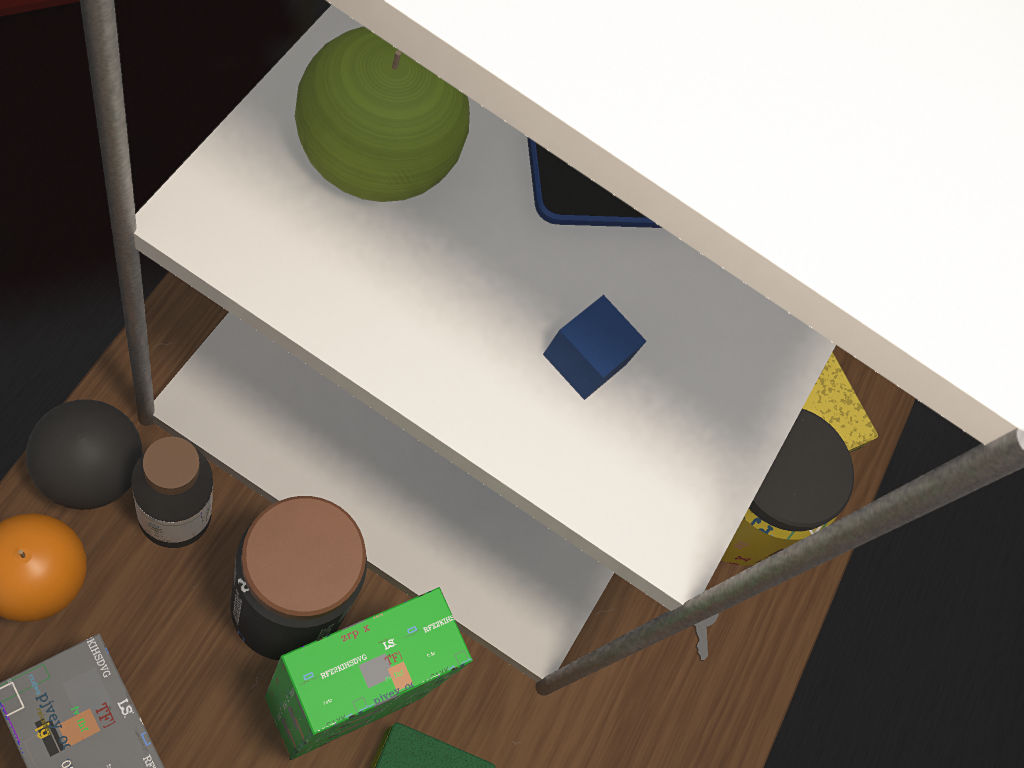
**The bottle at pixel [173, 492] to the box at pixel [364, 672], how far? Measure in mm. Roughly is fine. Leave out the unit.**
160

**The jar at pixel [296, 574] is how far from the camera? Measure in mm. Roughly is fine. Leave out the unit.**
623

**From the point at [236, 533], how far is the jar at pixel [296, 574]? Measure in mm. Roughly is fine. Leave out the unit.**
156

